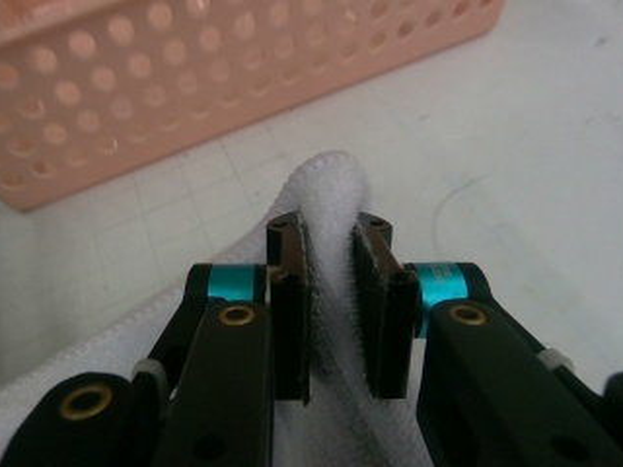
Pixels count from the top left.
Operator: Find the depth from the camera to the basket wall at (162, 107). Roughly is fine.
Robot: 184 mm
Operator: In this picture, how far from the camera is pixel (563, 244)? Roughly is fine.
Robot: 165 mm
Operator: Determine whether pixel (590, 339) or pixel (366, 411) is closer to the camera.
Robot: pixel (366, 411)
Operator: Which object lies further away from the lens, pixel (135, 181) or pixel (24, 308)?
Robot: pixel (135, 181)
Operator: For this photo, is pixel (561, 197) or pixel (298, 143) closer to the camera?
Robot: pixel (561, 197)
